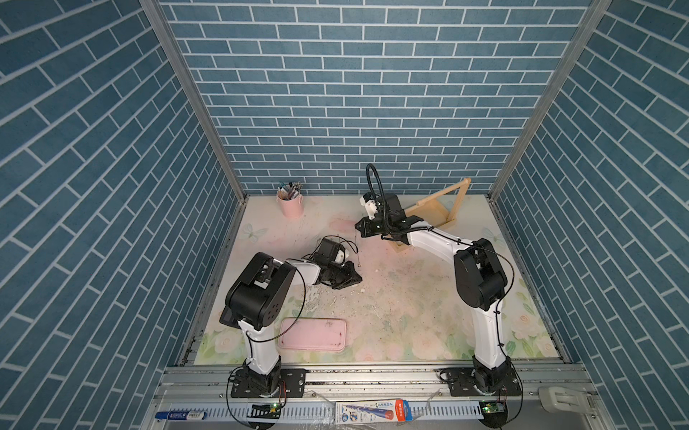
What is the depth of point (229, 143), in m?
1.06
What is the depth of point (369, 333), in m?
0.85
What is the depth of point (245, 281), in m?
0.52
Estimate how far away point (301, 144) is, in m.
1.06
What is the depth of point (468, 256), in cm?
55.7
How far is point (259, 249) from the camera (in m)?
1.06
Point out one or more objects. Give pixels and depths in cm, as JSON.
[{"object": "pens in cup", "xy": [291, 190], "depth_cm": 102.0}]
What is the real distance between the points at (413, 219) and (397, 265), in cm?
31.0
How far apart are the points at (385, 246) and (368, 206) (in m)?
0.24
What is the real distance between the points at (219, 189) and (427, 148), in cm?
86.7
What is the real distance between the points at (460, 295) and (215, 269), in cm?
91.1
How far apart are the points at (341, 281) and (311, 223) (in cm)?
35.6
